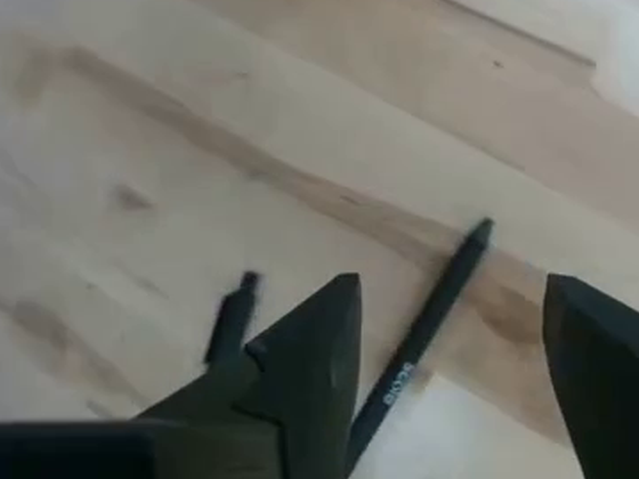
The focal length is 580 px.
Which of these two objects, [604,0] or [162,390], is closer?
[604,0]

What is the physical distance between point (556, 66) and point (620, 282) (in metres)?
0.09

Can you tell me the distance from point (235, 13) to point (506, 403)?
0.679 ft

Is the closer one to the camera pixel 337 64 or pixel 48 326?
pixel 337 64

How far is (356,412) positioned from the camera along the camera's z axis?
0.24 metres

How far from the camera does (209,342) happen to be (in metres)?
0.26

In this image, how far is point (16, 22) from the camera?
298 millimetres

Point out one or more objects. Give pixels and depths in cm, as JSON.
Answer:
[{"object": "dark pen", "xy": [420, 339], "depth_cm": 23.3}]

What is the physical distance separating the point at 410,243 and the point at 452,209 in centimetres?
2.3

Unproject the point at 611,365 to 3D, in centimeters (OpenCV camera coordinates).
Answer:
(3.9, 1.7, 7.4)

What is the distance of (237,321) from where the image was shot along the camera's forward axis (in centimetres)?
25.5

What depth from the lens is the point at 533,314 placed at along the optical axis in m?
0.22

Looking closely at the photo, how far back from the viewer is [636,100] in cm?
21.9

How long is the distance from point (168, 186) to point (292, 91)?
69 millimetres

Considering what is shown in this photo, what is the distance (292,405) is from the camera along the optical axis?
0.215 ft

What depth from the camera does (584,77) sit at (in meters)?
0.23

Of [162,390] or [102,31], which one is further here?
[102,31]

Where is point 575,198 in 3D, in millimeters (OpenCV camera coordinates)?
(104, -16, 222)
